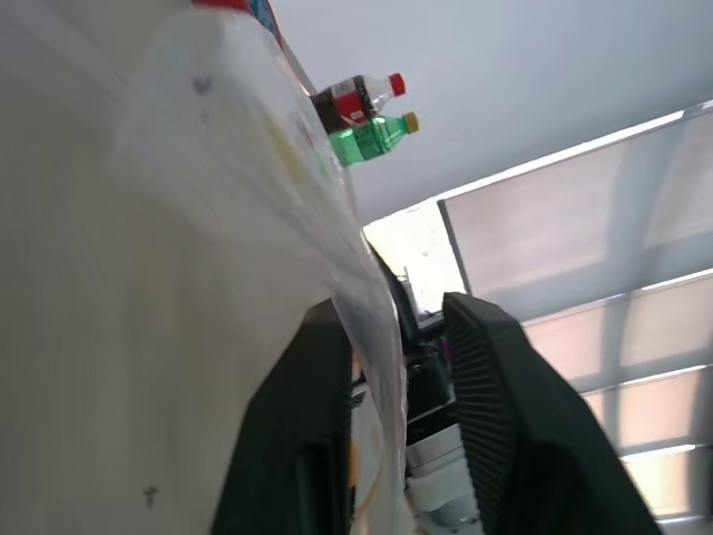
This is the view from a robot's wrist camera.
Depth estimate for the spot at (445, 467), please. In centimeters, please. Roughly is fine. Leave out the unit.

25

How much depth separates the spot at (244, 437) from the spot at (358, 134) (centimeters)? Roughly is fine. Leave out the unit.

63

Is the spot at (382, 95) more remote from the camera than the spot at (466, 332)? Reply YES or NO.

YES

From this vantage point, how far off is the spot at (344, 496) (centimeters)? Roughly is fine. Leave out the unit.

7

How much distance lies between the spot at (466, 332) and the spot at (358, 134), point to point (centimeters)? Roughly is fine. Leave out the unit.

65

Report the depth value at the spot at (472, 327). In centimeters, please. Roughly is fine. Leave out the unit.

8

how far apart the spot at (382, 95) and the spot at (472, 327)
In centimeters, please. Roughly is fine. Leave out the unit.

61

